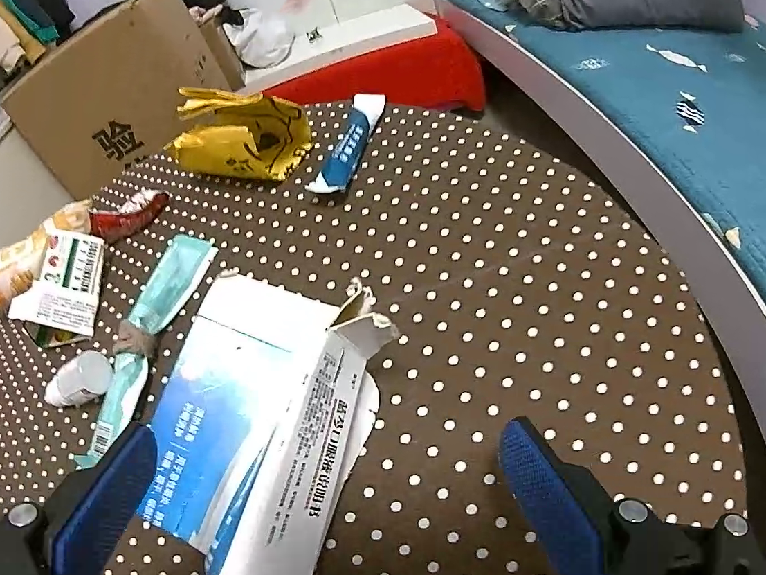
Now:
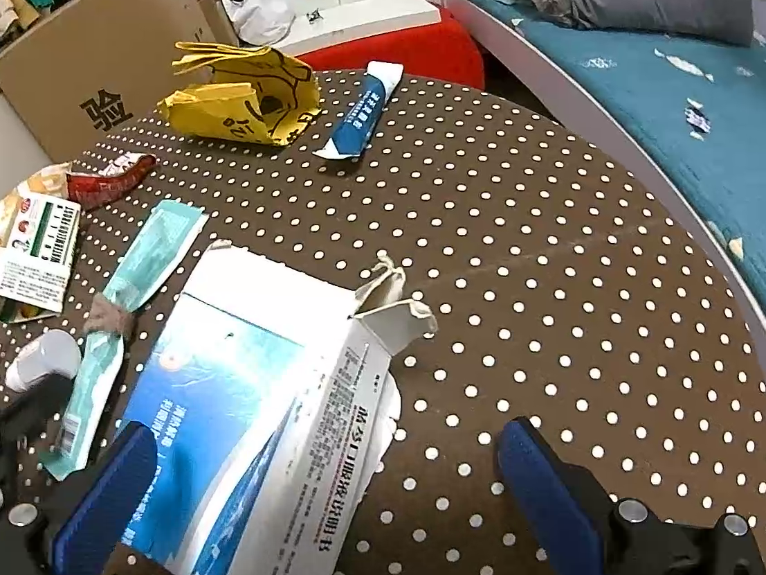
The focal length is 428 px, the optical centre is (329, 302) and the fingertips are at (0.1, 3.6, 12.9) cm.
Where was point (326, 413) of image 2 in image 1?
[310, 404]
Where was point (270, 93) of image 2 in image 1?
[267, 130]
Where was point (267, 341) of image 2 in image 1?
[268, 352]
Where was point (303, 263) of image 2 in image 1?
[299, 285]
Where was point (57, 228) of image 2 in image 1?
[84, 262]
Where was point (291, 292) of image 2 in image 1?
[289, 311]
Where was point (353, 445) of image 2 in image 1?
[336, 431]
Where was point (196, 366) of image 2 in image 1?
[211, 375]
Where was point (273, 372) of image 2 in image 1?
[274, 377]
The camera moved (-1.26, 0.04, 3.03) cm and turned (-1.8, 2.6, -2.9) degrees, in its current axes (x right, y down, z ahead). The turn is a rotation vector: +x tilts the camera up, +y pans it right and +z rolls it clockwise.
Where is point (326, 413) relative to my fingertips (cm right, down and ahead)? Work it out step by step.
Same point in image 1: (310, 404)
Lens distortion: small
Corrected for the turn = (310, 404) rotated by (1.8, -2.6, 2.9) degrees = (286, 389)
Shift in x = 286 - 326 = -40 px
Pixels from centre = 286 - 329 = -43 px
Depth = (focal length · move right - pixels from centre · move ahead) / shift = (428 · (-1.26) - (-43) · 3.03) / (-40) = (-539.28 - (-130.29)) / (-40) = -408.99 / (-40) = 10.2 cm
Right of the camera = (x - centre x) · depth / focal length = (326 - 329) · 10.2 / 428 = -0.1 cm
Down from the camera = (y - centre y) · depth / focal length = (413 - 302) · 10.2 / 428 = 2.6 cm
Offset = (right, down, depth) - fingertips = (-0.1, 2.6, 10.2) - (0.1, 3.6, 12.9) = (-0.2, -1.0, -2.7) cm
Between the fingers? maybe
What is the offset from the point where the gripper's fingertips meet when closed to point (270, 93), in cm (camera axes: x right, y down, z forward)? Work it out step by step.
Same point in image 1: (267, 130)
Lens distortion: too large to triangulate
Estimated depth ≈ 23.6 cm
Right of the camera ≈ -3.6 cm
Down from the camera ≈ -12.7 cm
Offset = (right, down, depth) - fingertips = (-3.6, -12.7, 23.6) - (0.1, 3.6, 12.9) = (-3.7, -16.3, 10.7) cm
Between the fingers? no
